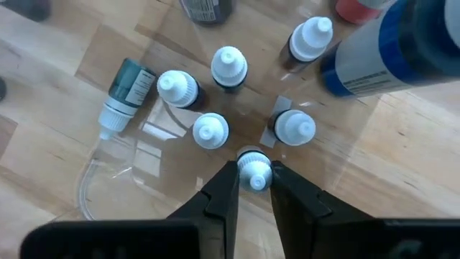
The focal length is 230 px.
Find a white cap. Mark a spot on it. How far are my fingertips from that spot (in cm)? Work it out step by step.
Where the fingertips would meet: pixel (255, 170), depth ≈ 10.9 cm
White cap: pixel (228, 64), depth ≈ 10.4 cm
Ahead = object depth − fingertip depth = 10.4 − 10.9 = -0.5 cm
Right of the fingertips ≈ -1.3 cm
Down from the fingertips ≈ -4.8 cm
Total distance = √(ahead² + right² + down²) = √((-0.5)² + (-1.3)² + (-4.8)²) = 5.0 cm
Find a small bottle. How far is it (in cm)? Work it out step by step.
Pixel: (134, 78)
Edge pixels: (102, 139), (140, 66)
Size in pixels = √((140 − 102)² + (139 − 66)²) = 82 px
True size ≈ 4.8 cm
Distance = focal length × true size ÷ size in pixels = 230 × 4.8 ÷ 82 = 13.5 cm
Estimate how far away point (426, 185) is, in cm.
15.2
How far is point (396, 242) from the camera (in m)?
0.036
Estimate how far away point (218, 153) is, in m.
0.151
